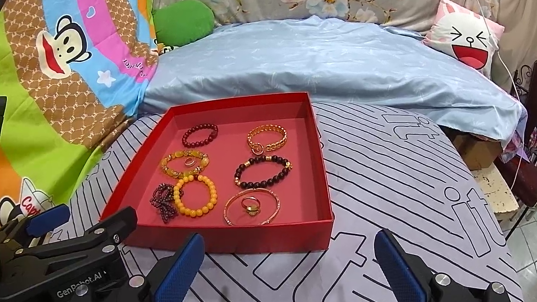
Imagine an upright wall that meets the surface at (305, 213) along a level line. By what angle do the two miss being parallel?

88°

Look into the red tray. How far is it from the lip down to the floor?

5.0cm

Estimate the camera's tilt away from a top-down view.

51°

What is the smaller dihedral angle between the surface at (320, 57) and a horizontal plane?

2°

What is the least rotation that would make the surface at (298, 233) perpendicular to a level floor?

0°

